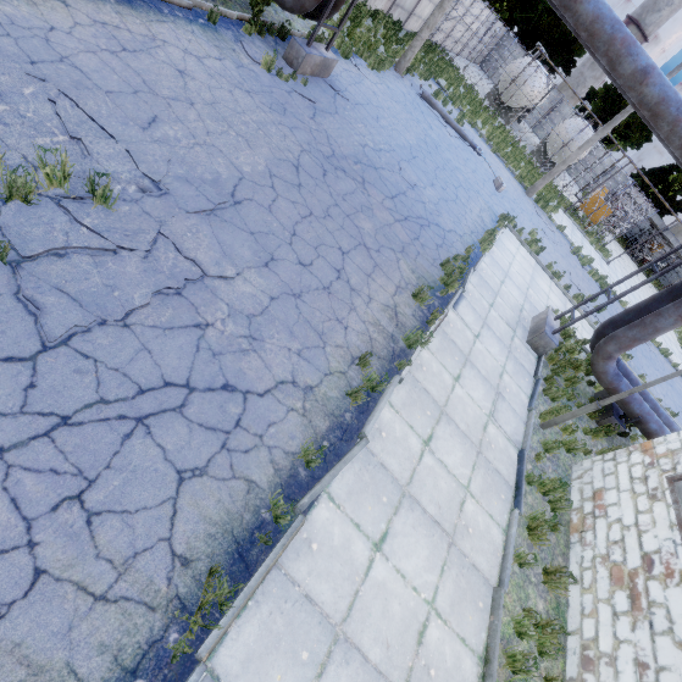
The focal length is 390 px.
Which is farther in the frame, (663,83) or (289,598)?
(663,83)

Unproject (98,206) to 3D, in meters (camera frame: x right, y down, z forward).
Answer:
(-2.96, -1.63, 4.88)

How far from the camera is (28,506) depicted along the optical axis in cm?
307

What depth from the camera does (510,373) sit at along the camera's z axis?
9.42 meters

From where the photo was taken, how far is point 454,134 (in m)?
18.8

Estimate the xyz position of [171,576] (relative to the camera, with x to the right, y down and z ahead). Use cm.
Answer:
(-148, 206, 336)

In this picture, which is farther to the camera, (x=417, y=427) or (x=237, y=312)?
(x=417, y=427)

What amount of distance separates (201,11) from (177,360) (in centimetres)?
936

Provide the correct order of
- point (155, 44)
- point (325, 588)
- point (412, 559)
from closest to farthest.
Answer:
point (325, 588) → point (412, 559) → point (155, 44)

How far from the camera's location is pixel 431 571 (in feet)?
16.4

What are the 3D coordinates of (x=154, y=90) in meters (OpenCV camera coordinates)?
(-3.13, -4.19, 6.76)

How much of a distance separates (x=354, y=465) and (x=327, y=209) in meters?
5.35

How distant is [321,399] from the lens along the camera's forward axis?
5.42 meters

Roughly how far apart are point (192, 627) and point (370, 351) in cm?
404

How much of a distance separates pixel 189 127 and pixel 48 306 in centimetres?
442

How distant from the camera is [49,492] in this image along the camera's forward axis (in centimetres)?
319

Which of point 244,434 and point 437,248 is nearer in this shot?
point 244,434

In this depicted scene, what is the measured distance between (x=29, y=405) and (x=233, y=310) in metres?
2.48

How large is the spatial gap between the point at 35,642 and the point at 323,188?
8.16m

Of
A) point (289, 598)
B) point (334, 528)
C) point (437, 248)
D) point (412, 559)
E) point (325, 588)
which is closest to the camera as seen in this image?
point (289, 598)

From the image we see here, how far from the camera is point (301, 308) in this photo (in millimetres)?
6164

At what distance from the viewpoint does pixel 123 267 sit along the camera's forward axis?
15.1ft

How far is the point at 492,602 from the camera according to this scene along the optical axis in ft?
17.5
